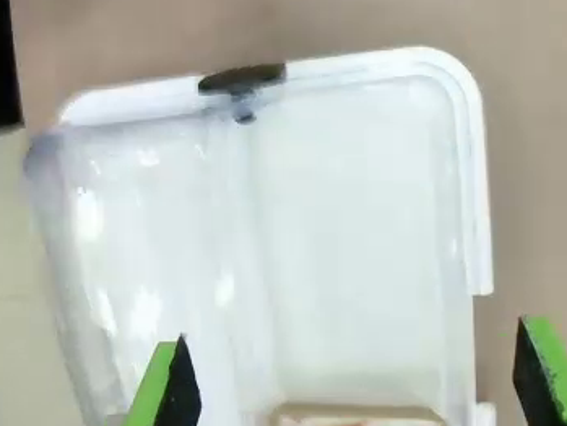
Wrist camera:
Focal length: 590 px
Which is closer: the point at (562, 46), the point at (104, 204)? the point at (562, 46)
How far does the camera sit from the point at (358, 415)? ~44 cm
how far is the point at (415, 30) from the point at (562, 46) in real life ~11 cm
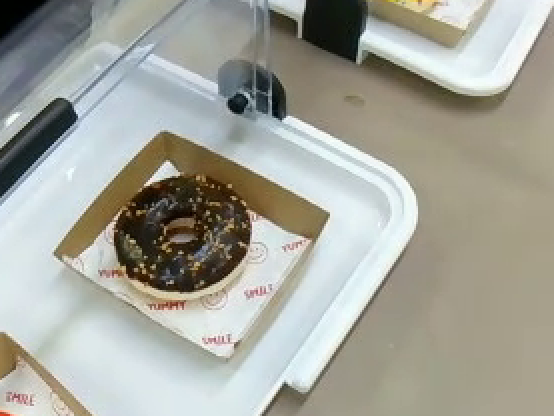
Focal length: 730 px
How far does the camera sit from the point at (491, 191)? ~55 cm
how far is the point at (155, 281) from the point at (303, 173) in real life ~15 cm
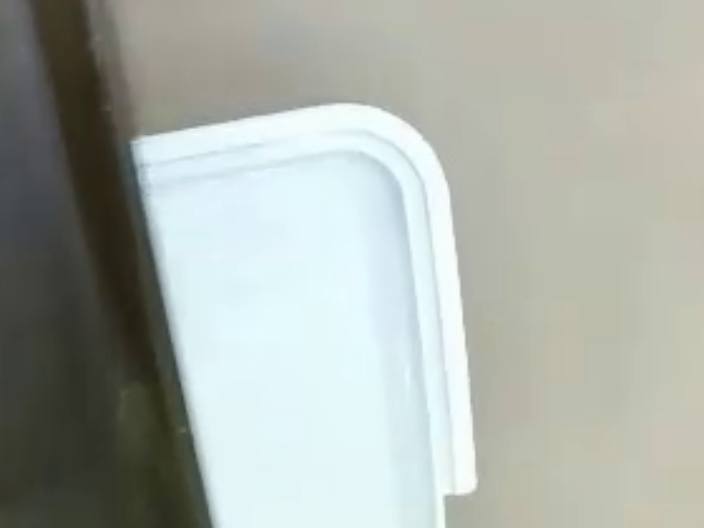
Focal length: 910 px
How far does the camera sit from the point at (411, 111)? ~40 cm
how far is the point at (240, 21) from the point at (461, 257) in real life ~14 cm
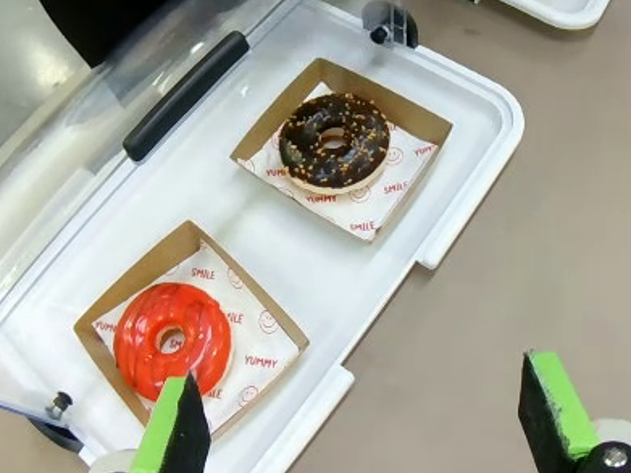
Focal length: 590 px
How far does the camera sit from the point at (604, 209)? ~46 cm
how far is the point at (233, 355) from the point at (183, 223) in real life ~11 cm
